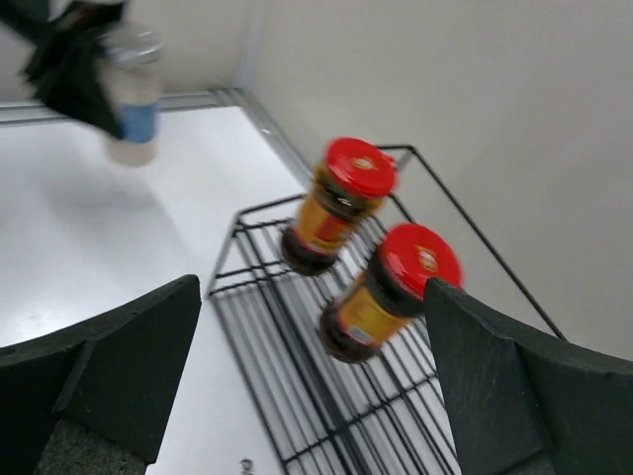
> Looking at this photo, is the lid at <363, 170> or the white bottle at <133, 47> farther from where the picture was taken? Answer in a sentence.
Of the lid at <363, 170> and the white bottle at <133, 47>, the more remote from the camera is the white bottle.
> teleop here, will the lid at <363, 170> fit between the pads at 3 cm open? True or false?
False.
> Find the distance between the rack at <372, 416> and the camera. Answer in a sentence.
In this image, the depth of the rack at <372, 416> is roughly 47.7 cm.
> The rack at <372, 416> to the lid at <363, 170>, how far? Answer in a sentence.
Going straight from the rack at <372, 416> to the lid at <363, 170> covers 32.2 cm.
